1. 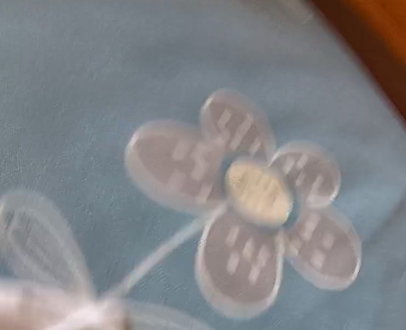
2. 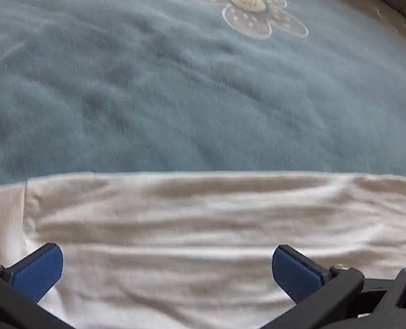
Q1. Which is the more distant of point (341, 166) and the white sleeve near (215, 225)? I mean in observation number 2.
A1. Point (341, 166)

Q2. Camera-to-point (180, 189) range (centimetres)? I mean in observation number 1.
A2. Around 21.4cm

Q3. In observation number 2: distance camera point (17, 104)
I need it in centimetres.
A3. Around 20.9cm

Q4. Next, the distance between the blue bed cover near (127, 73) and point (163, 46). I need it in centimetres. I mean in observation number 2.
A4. Around 5.2cm

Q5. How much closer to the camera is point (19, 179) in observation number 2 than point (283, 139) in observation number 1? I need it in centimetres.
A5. 11.4cm

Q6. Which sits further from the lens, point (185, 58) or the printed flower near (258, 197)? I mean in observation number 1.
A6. Point (185, 58)

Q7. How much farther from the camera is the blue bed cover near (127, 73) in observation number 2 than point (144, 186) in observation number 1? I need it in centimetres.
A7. 5.0cm

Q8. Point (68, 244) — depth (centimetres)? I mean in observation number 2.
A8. Around 15.8cm

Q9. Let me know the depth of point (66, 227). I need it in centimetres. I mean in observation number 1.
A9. Around 16.7cm

